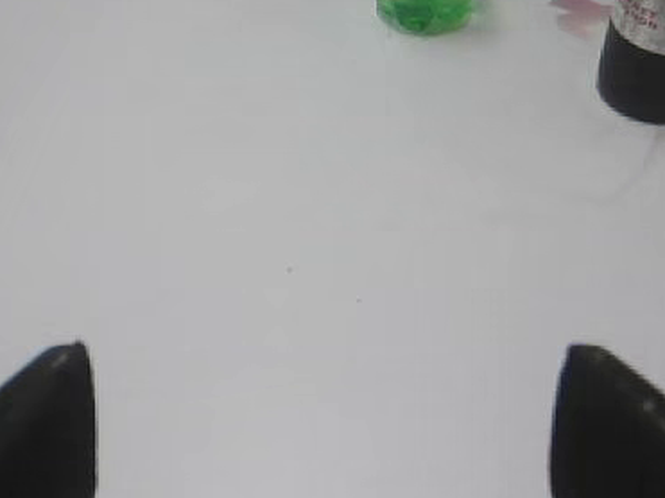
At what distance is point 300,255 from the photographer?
46.2 cm

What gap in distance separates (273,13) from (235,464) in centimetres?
32.7

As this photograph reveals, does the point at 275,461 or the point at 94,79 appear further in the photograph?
the point at 94,79

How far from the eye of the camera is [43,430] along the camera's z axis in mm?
101

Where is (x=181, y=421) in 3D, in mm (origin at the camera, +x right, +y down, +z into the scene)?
(-68, 78, 404)

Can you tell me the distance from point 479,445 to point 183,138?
0.811 ft

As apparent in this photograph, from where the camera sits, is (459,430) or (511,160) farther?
(511,160)

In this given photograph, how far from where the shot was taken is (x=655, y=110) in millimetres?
508

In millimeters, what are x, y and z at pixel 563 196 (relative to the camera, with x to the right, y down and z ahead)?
(126, -29, 484)

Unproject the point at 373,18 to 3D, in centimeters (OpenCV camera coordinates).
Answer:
(2.8, -15.6, 58.7)

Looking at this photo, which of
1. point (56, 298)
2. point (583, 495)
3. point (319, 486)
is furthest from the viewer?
point (56, 298)

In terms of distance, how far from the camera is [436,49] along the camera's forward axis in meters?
0.565

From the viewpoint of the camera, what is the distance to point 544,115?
0.525 meters

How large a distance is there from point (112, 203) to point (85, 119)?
75 millimetres

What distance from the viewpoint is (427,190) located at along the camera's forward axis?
1.603ft

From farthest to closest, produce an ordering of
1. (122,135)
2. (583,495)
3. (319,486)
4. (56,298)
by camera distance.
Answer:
(122,135), (56,298), (319,486), (583,495)

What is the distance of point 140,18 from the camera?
594mm

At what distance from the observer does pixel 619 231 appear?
0.468 metres

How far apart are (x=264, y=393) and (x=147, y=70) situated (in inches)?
9.83

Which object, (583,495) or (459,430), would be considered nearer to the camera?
(583,495)

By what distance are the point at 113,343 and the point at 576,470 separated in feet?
1.132

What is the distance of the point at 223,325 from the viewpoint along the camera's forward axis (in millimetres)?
436

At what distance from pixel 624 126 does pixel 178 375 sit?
293 mm
